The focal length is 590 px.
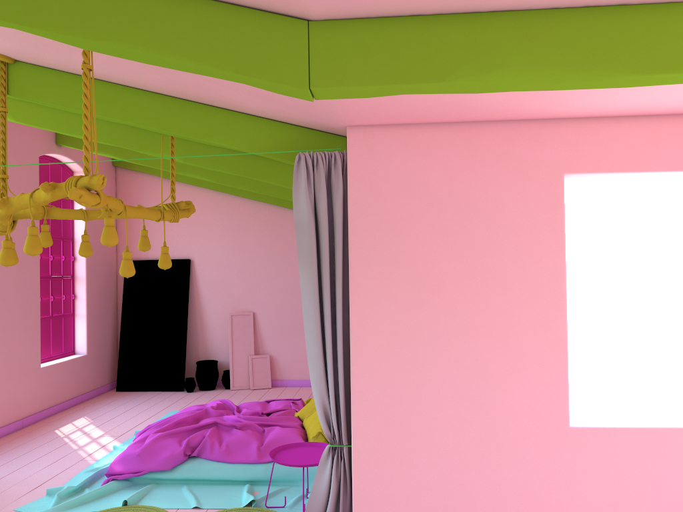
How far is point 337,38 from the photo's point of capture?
2.28 metres

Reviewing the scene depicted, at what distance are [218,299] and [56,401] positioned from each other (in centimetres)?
295

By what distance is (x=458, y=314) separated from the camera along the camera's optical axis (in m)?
3.90

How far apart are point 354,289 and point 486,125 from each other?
139cm

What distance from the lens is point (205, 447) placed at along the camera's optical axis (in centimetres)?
561

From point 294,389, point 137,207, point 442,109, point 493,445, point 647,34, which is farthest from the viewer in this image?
point 294,389

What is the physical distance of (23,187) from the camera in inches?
304

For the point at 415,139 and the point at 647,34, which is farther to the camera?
the point at 415,139

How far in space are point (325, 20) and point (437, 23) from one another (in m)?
0.43

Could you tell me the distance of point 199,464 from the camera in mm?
5519

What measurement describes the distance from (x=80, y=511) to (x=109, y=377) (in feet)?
17.7

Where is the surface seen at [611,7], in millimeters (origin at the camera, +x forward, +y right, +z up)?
(2193, 1000, 949)

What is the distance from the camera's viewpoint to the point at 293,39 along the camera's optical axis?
2290 mm

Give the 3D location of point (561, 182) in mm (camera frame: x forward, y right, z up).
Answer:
(3853, 1436, 525)

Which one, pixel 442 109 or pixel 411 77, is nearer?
pixel 411 77

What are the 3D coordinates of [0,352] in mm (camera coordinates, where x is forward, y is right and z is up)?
(7220, -4164, -1093)

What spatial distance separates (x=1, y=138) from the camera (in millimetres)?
4495

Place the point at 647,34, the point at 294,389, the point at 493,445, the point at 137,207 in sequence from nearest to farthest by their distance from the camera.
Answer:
the point at 647,34 → the point at 493,445 → the point at 137,207 → the point at 294,389

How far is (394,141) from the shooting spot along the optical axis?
3945 mm

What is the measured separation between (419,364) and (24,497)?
12.6 feet

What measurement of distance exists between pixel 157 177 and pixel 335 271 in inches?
283

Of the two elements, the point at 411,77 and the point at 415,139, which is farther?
the point at 415,139

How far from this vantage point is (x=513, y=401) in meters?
3.86
